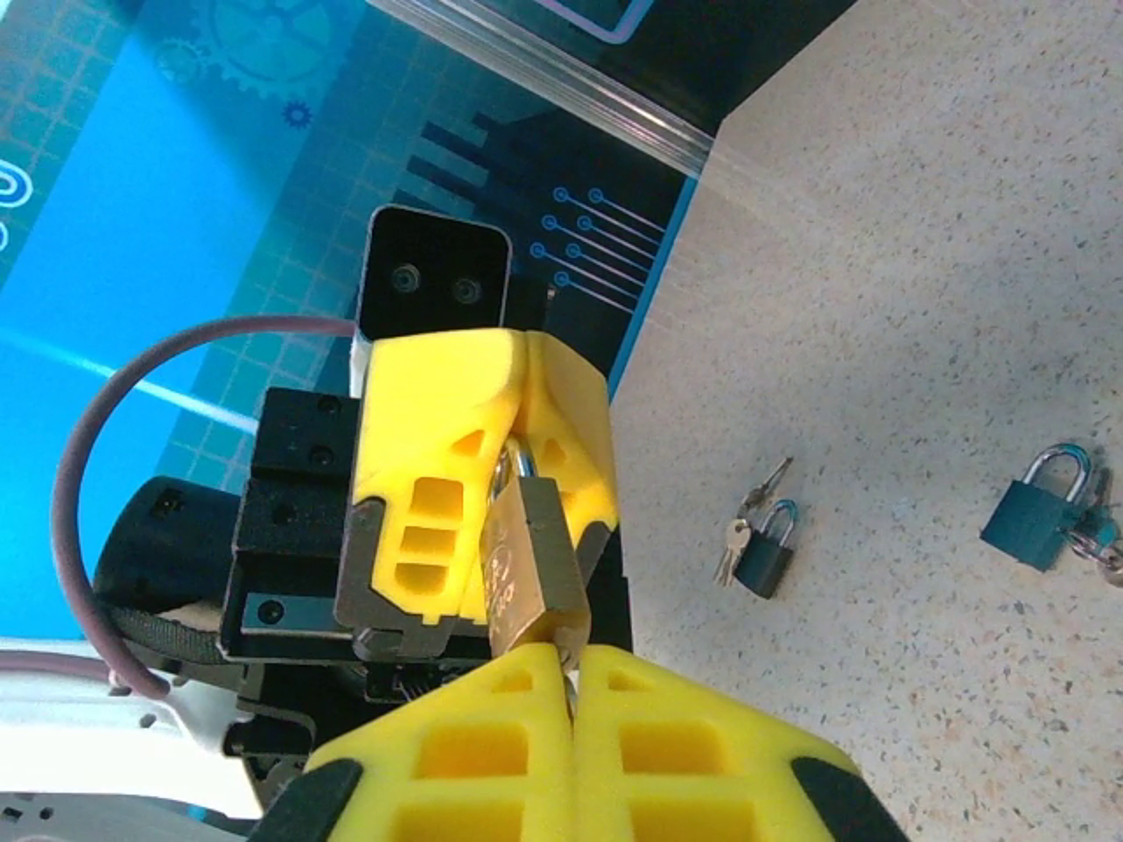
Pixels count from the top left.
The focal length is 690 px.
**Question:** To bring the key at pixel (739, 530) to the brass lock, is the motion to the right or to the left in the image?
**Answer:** left

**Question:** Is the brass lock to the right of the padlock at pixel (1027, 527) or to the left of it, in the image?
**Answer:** left

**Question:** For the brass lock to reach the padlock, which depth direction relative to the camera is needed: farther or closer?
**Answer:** farther

